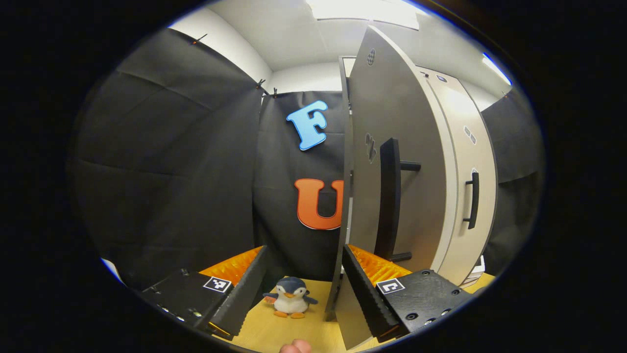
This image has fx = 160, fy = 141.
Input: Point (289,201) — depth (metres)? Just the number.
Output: 0.864
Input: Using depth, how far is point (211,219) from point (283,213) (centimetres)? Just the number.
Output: 39.8
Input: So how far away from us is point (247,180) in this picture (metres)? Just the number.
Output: 0.869
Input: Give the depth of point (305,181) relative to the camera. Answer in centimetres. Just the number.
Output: 86.7
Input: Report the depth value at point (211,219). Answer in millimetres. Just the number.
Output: 613
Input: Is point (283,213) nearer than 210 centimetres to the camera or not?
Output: yep
